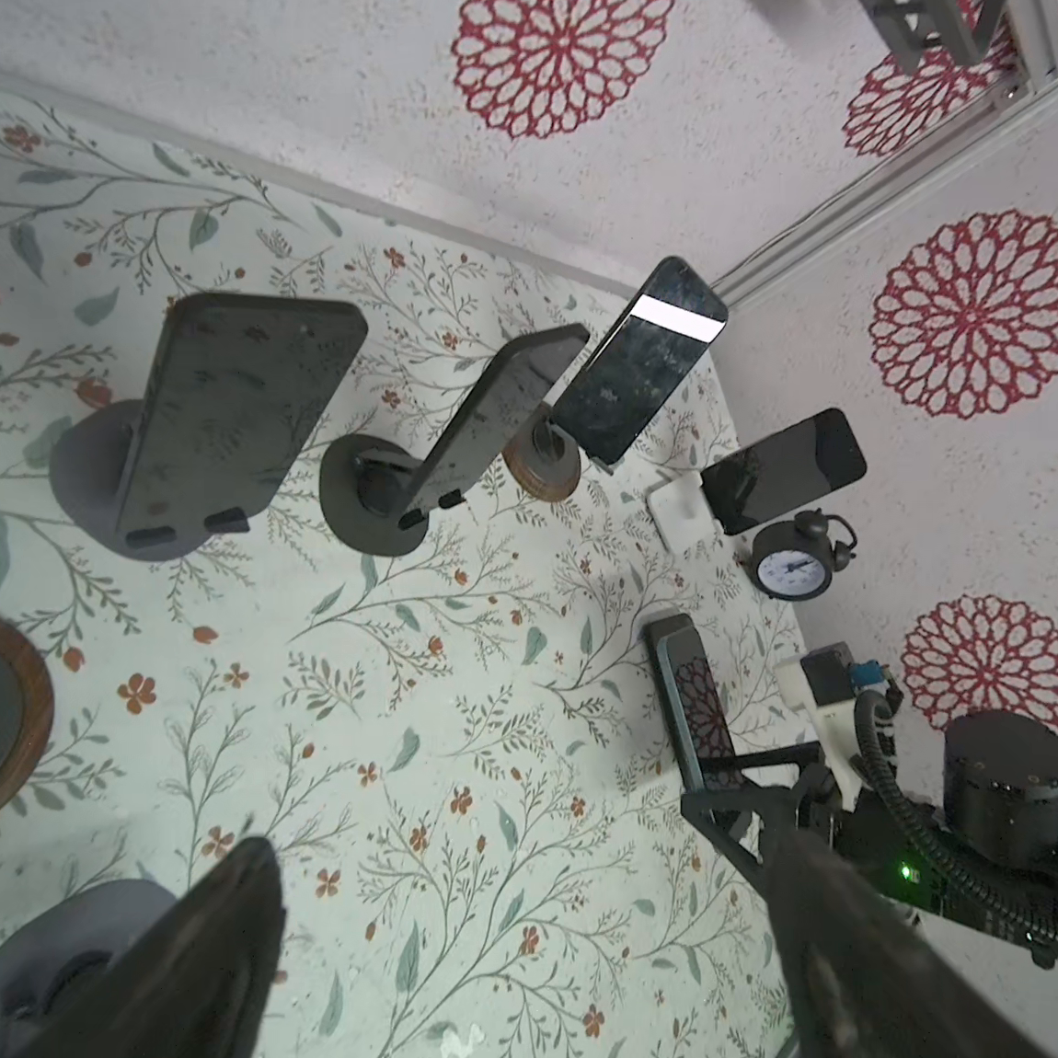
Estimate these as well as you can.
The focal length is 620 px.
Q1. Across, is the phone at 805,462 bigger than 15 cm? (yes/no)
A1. no

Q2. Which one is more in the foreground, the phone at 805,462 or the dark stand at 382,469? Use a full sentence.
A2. Looking at the phone at 805,462 and the dark stand at 382,469, what sits nearer the lens is the dark stand.

